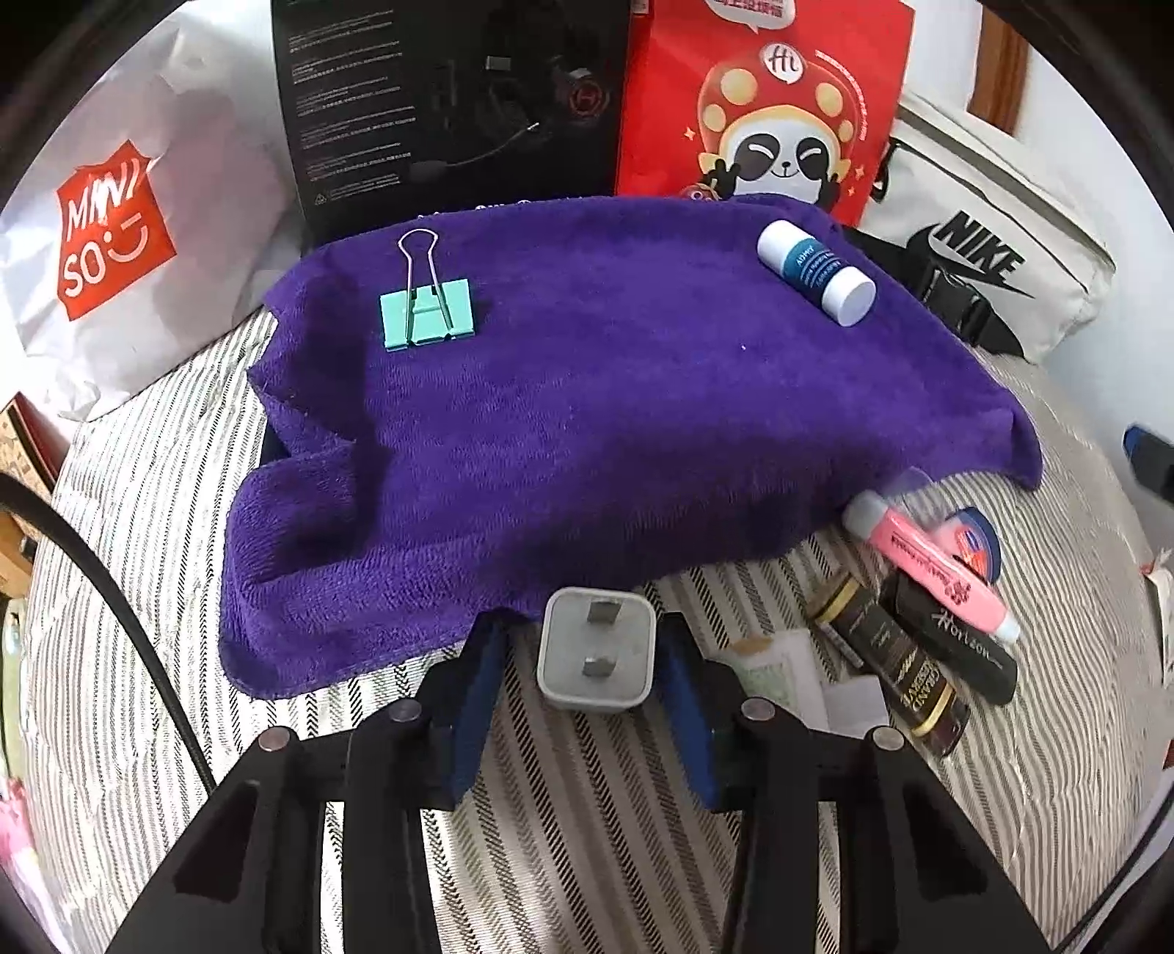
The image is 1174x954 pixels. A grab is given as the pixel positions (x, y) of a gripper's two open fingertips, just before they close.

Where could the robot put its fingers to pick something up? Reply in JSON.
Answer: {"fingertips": [[373, 333], [486, 315]]}

